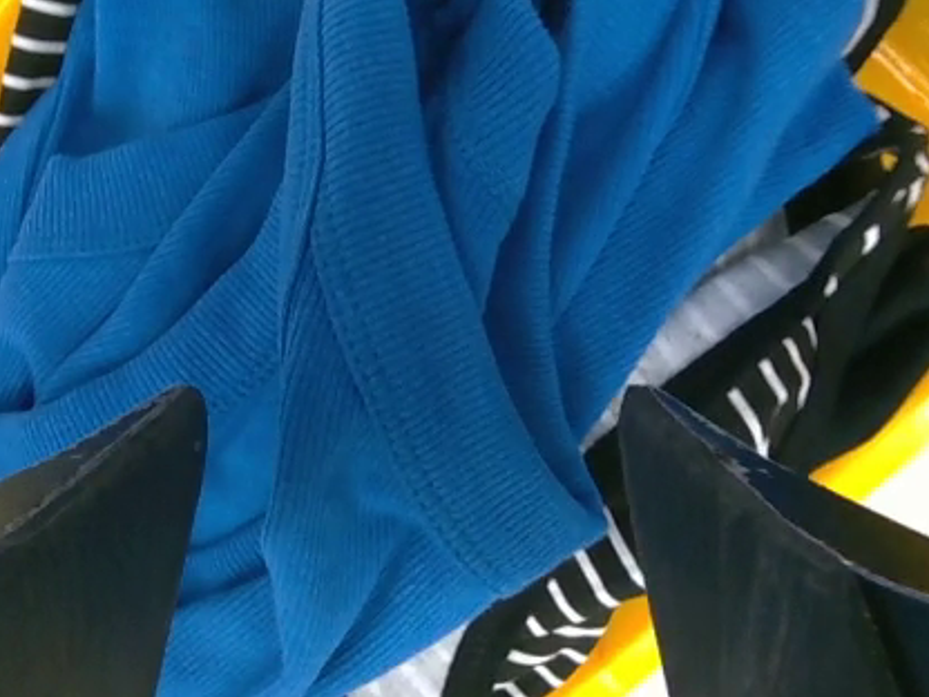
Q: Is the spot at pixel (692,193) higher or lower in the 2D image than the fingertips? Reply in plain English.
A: In the 2D image, the spot at pixel (692,193) appears higher than the fingertips.
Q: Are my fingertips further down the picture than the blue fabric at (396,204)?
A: Yes.
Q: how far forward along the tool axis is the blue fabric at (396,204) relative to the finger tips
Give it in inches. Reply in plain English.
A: Moving straight along its axis, the tool tip reaches the level of the blue fabric at (396,204) after 0.9 inches.
